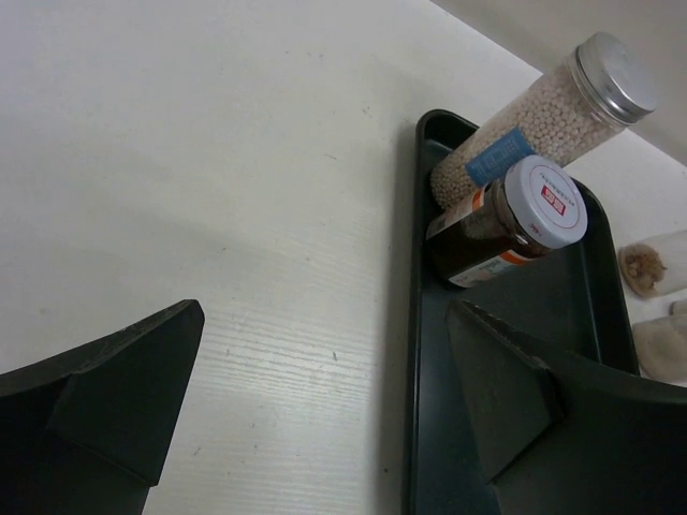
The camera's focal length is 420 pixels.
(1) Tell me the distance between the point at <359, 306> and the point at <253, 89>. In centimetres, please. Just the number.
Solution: 17.5
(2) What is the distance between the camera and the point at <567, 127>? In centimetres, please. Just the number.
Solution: 25.5
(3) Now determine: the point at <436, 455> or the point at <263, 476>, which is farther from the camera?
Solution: point at <436, 455>
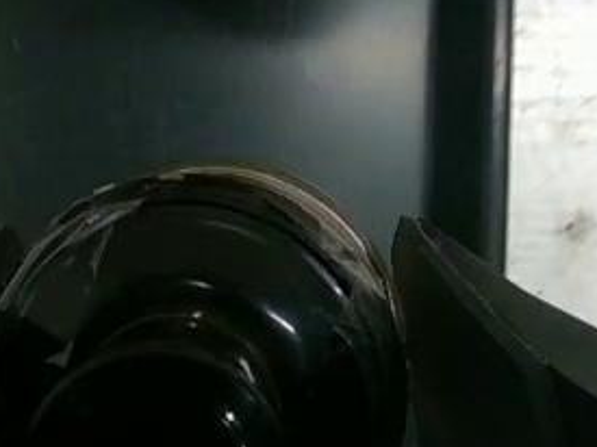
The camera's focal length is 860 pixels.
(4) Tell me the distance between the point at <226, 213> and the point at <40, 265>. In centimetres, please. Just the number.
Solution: 2.6
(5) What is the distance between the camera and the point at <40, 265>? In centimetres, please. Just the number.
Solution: 11.1
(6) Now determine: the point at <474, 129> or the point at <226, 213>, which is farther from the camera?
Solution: point at <474, 129>
